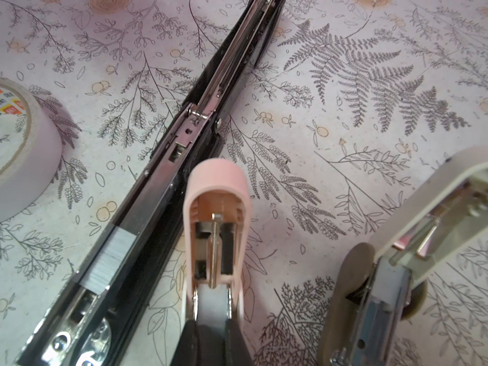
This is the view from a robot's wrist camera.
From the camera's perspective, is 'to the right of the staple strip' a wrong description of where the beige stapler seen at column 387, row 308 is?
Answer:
no
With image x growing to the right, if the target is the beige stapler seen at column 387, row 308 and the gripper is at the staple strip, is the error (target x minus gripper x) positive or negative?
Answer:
positive
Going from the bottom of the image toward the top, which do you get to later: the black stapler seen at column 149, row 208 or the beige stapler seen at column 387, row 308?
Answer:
the black stapler
